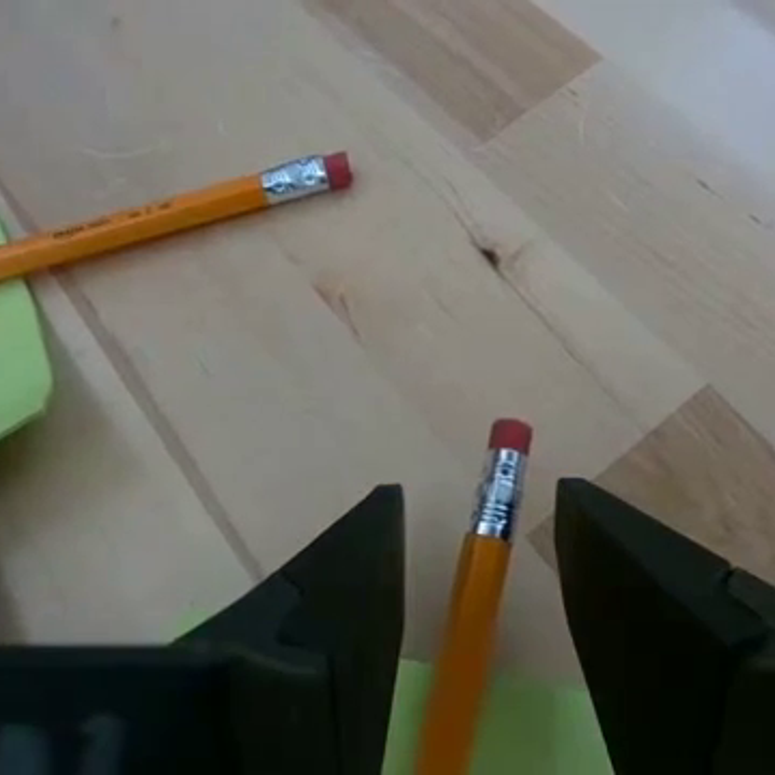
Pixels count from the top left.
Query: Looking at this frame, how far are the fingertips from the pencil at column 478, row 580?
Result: 1.0cm
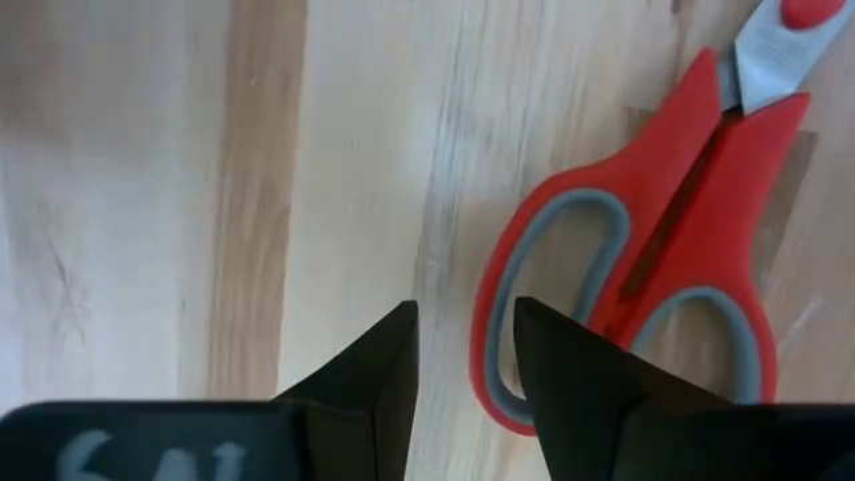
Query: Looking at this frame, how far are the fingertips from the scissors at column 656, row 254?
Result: 4.8cm
